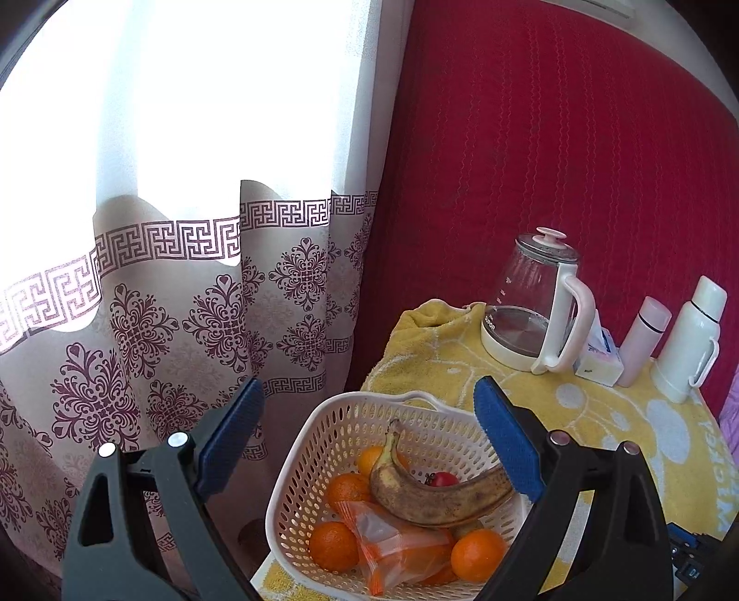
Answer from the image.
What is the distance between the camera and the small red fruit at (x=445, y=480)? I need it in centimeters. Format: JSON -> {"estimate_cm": 20.0}
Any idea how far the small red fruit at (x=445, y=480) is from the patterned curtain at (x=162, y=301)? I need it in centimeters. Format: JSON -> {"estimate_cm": 38.8}
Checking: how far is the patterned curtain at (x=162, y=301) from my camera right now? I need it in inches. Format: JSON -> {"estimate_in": 12.2}
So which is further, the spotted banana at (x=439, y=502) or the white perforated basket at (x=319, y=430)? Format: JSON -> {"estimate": "white perforated basket"}
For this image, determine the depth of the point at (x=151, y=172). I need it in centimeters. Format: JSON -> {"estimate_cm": 23.8}
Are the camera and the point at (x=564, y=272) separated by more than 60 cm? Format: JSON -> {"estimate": false}
